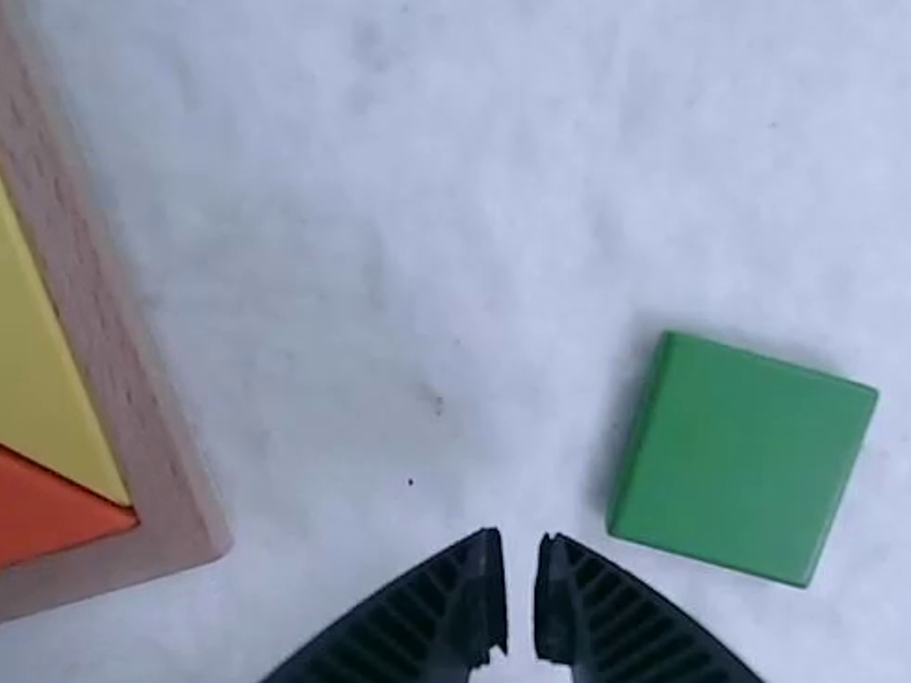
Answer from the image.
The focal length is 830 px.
Q: What width must the gripper clear to close on the green square? (Unit: mm)
A: 37 mm wide.
Q: In this picture, how far from the camera is the green square? (Unit: mm)
A: Roughly 138 mm from the viewpoint.
